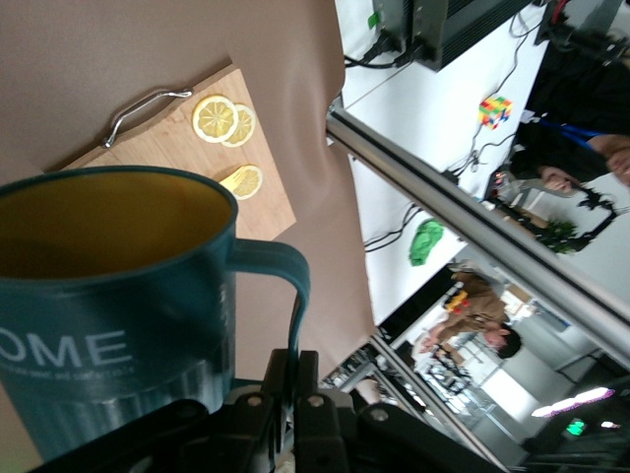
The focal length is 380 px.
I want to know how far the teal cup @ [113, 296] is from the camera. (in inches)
3.7 inches

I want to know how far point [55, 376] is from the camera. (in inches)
3.9 inches

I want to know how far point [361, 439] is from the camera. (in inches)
4.3 inches

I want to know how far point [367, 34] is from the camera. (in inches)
22.7 inches

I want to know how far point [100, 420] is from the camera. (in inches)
4.4 inches

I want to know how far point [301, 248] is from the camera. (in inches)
32.6 inches

